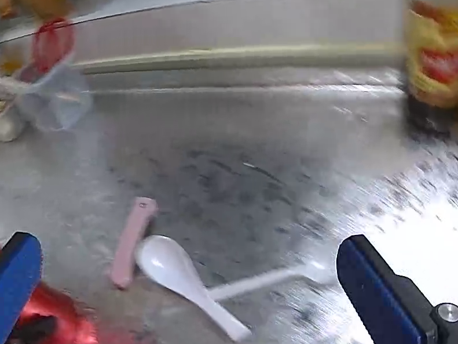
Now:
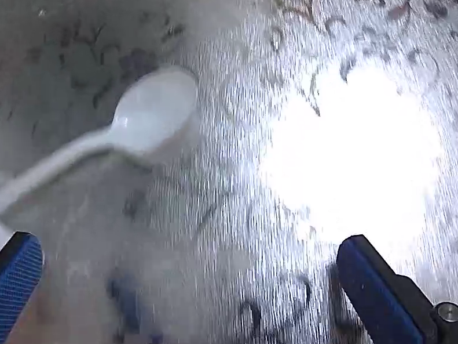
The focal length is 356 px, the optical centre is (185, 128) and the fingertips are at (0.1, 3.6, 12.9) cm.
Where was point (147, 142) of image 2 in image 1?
[321, 277]
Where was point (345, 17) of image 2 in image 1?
[442, 217]
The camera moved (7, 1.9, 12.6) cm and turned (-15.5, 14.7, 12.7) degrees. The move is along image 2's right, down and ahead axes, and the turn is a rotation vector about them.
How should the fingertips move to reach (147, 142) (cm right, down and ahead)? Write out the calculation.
Match in image 1: (321, 277)
Lens distortion: too large to triangulate
Depth ≈ 16.0 cm
Right of the camera = (x − centre x) × depth / focal length = (147 − 185) × 16.0 / 356 = -1.7 cm
Down from the camera = (y − centre y) × depth / focal length = (142 − 128) × 16.0 / 356 = 0.6 cm
From the fingertips = (right, down, depth) − fingertips = (-1.7, 0.6, 16.0) − (0.1, 3.6, 12.9) = (-1.8, -3.0, 3.1) cm
If I closed now, would that point be between the fingertips? no
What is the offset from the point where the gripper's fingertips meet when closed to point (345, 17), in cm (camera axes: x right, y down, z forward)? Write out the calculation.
Match in image 1: (442, 217)
Lens distortion: too large to triangulate
Depth ≈ 16.8 cm
Right of the camera ≈ 8.5 cm
Down from the camera ≈ -5.9 cm
From the fingertips = (right, down, depth) − fingertips = (8.5, -5.9, 16.8) − (0.1, 3.6, 12.9) = (8.4, -9.5, 3.9) cm
If I closed now, would that point be between the fingertips? no
